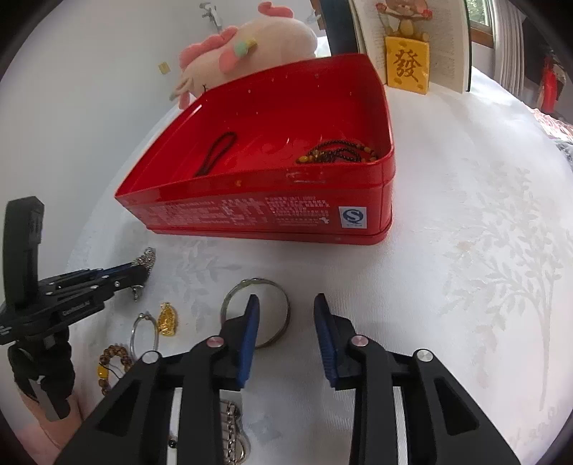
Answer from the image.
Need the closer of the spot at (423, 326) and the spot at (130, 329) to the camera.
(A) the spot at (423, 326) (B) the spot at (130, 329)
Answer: (A) the spot at (423, 326)
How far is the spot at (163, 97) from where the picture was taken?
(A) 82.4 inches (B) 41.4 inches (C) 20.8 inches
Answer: (B) 41.4 inches
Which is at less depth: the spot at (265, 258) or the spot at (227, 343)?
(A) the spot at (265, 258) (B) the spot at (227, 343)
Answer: (B) the spot at (227, 343)
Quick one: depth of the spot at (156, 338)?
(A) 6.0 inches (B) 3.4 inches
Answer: (A) 6.0 inches
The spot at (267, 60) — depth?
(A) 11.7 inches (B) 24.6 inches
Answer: (A) 11.7 inches
